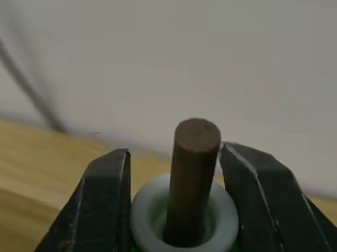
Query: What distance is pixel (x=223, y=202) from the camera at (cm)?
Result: 8.5 cm
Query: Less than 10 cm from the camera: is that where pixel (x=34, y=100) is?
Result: no
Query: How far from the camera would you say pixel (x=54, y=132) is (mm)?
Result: 312 mm
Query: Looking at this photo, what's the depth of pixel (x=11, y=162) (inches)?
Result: 11.8 in
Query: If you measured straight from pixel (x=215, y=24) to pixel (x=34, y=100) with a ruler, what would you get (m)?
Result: 0.170 m
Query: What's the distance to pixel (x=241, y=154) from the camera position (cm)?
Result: 8.8 cm
